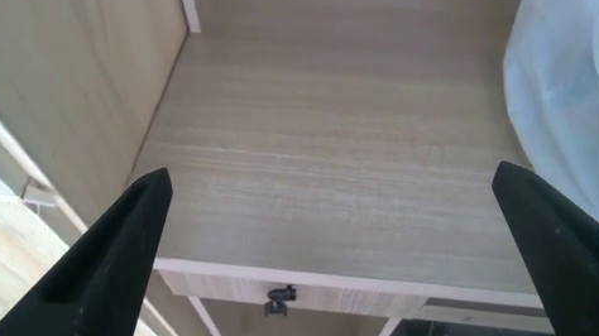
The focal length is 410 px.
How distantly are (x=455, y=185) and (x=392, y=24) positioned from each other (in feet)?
0.879

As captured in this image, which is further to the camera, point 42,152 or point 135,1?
point 135,1

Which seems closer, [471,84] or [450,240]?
[450,240]

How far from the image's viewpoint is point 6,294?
0.448m

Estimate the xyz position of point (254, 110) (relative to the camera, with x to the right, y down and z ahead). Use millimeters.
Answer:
(-52, -63, 479)

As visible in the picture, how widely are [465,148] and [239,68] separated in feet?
0.911

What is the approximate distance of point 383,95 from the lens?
19.73 inches

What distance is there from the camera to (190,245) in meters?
0.372

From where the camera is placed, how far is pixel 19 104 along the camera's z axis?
25.9 cm

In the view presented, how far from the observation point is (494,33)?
0.583 metres

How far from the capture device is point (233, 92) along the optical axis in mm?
495

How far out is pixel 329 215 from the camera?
39.8 cm

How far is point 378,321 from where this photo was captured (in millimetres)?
628

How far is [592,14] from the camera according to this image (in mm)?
386

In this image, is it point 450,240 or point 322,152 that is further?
point 322,152

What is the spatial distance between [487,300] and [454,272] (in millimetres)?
43

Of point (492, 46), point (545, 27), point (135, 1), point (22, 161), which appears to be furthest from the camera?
point (492, 46)

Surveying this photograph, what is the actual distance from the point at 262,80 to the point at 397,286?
0.285 metres

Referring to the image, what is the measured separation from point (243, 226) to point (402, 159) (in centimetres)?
18.0

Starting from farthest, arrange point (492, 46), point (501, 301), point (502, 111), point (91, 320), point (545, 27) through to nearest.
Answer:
1. point (492, 46)
2. point (502, 111)
3. point (545, 27)
4. point (501, 301)
5. point (91, 320)

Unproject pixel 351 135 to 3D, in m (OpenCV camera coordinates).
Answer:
(0.055, -0.034, 0.461)

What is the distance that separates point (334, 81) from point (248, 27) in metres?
0.149

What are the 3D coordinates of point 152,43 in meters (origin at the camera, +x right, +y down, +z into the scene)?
(-0.157, -0.131, 0.452)
